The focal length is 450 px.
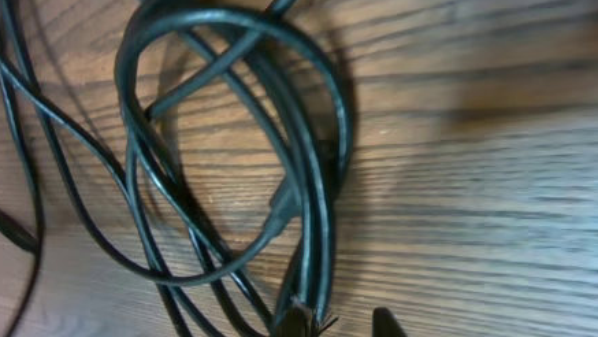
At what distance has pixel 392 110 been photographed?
115 mm

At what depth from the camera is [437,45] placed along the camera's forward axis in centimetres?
10.0

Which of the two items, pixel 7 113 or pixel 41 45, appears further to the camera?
pixel 7 113

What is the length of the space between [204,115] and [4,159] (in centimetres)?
17.4

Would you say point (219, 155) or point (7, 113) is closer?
point (219, 155)

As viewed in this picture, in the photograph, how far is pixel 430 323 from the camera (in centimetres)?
14.6

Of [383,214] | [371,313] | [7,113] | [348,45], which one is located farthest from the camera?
[7,113]

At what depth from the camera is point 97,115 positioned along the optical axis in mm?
194

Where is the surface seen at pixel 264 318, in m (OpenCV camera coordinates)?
(-0.014, 0.064, 0.194)

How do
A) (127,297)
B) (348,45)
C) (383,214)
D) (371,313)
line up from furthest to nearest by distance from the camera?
1. (127,297)
2. (371,313)
3. (383,214)
4. (348,45)

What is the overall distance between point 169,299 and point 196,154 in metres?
0.10

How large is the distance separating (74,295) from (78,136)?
165 millimetres

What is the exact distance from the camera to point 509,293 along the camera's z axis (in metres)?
0.12

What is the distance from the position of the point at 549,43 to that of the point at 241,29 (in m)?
0.08

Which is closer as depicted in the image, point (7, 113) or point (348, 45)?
point (348, 45)

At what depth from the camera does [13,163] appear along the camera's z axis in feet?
0.87

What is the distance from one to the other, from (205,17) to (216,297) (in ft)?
0.43

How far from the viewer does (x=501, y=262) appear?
0.12 meters

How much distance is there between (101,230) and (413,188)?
185 mm

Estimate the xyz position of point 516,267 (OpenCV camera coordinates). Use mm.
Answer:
(60, 28, 117)

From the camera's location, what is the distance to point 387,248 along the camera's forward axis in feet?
0.46

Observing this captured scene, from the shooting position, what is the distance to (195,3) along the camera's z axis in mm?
133

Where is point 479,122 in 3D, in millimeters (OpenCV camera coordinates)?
(44, -11, 103)
